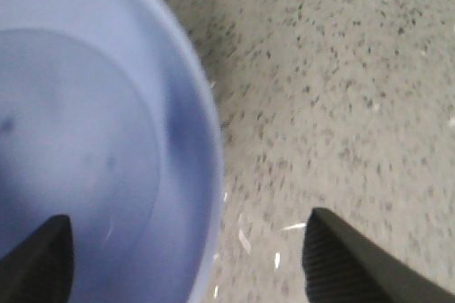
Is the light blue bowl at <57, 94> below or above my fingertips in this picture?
above
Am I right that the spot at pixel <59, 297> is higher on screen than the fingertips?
no
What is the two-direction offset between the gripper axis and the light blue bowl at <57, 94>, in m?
left 0.054, up 0.020
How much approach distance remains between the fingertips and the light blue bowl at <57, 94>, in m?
0.072
